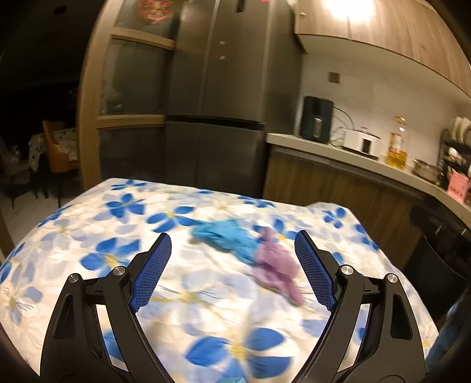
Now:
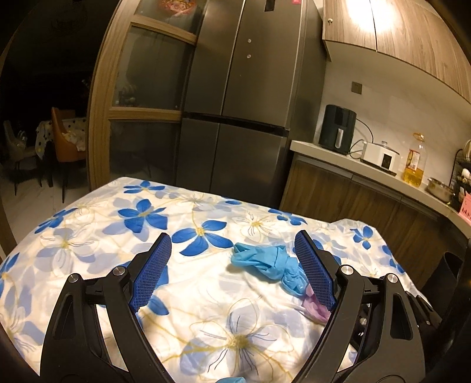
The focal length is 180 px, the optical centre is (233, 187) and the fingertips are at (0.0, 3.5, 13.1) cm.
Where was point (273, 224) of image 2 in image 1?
[238, 207]
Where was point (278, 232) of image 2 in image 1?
[241, 213]
